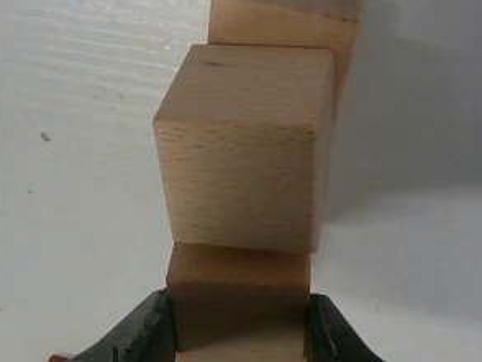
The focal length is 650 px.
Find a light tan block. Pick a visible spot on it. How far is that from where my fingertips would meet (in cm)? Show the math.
Where the fingertips would meet: at (241, 309), depth ≈ 14.9 cm
Light tan block: at (241, 125), depth ≈ 11.0 cm
Forward = object depth - fingertip depth = 11.0 - 14.9 = -3.9 cm
Right of the fingertips ≈ 0.2 cm
Down from the fingertips ≈ -3.6 cm
Total distance = sqrt(forward^2 + right^2 + down^2) = sqrt((-3.9)^2 + 0.2^2 + (-3.6)^2) = 5.3 cm
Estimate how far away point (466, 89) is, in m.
0.14
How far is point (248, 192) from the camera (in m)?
0.12
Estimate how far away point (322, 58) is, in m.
0.13
